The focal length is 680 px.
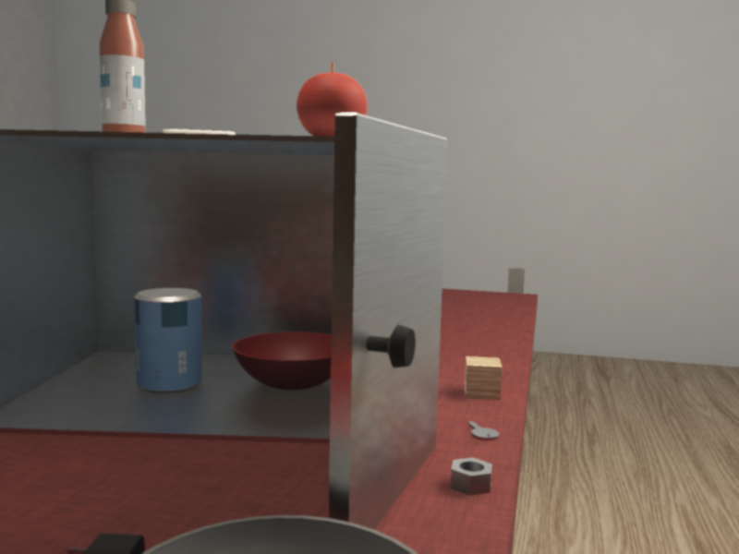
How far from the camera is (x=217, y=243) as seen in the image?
3.009 feet

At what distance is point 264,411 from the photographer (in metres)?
0.713

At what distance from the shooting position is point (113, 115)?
707 millimetres

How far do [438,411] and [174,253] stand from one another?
16.71 inches

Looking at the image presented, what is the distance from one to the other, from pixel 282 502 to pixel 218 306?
1.476 feet

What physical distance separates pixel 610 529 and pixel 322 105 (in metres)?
1.590

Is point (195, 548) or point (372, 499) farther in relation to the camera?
point (372, 499)

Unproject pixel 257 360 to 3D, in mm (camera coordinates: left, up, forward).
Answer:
(124, -93, 751)

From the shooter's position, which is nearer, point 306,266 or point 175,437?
point 175,437

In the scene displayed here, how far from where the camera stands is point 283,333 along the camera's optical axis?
2.878 feet

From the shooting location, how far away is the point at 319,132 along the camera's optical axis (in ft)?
2.094

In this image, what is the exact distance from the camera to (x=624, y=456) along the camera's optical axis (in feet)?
7.501

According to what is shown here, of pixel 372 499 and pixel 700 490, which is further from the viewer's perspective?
pixel 700 490

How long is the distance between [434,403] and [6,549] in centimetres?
35.0

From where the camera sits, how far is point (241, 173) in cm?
90.3

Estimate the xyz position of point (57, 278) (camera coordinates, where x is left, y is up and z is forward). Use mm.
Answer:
(377, -2, 819)

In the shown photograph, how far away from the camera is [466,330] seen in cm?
115.9

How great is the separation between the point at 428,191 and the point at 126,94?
36.2cm

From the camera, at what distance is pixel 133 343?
0.940 meters

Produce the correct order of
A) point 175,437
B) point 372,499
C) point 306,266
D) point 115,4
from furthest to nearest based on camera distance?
point 306,266, point 115,4, point 175,437, point 372,499

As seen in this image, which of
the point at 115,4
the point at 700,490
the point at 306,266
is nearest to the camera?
the point at 115,4

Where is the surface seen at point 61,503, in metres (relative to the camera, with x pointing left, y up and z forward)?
(0.233, -0.172, 0.514)

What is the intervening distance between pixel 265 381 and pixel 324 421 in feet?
0.376
